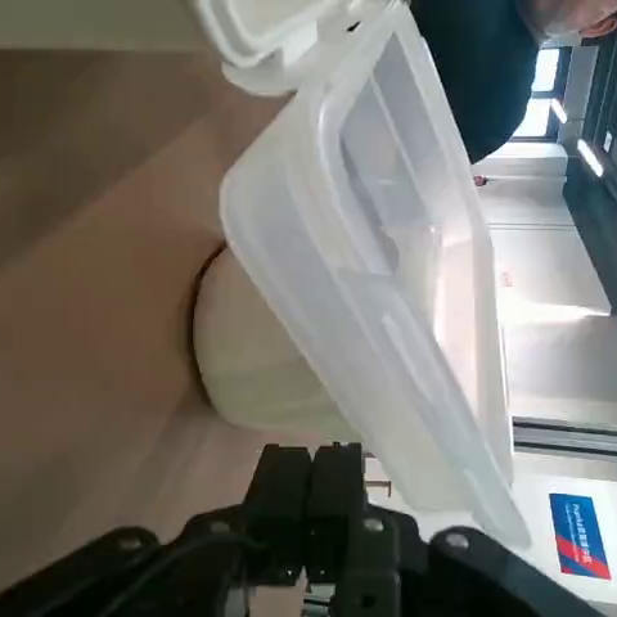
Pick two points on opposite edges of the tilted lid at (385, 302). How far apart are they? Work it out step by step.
Real size ≈ 12.0 cm
Opposite edges: (305, 83), (461, 510)
Size in the image = √((461 − 305)² + (510 − 83)²) = 455 px
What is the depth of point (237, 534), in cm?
10.0
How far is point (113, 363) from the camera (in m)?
0.22
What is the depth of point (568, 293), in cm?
531.4
